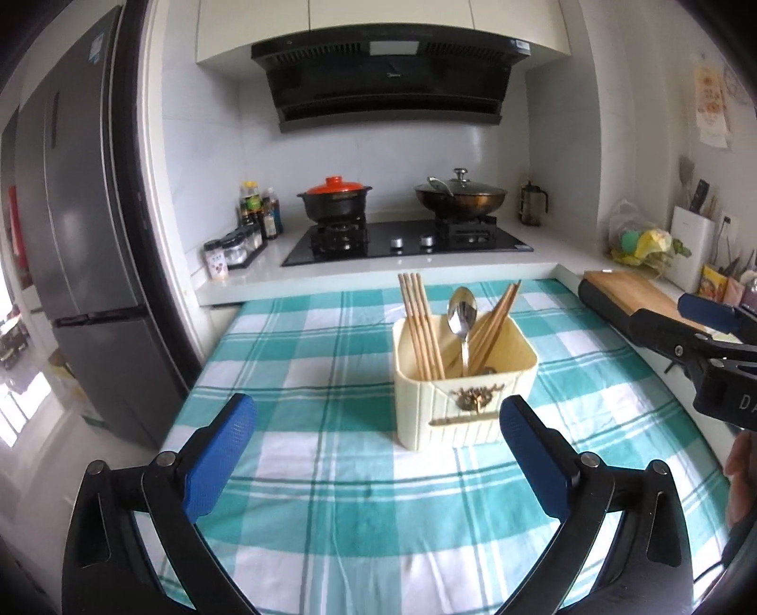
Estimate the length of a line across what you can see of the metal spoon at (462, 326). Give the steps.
Physical span ≈ 9.7 cm
Endpoints: (462, 286), (462, 359)
Span in the image = 359 - 286 = 73 px
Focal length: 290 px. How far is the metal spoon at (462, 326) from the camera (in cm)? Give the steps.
Depth = focal length × physical span / span in the image = 290 × 9.7 / 73 = 38.5 cm
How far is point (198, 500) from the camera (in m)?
0.061
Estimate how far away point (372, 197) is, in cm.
117.4
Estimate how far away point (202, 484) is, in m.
0.065
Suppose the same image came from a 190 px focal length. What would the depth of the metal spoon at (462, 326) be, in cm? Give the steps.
Depth = focal length × physical span / span in the image = 190 × 9.7 / 73 = 25.2 cm
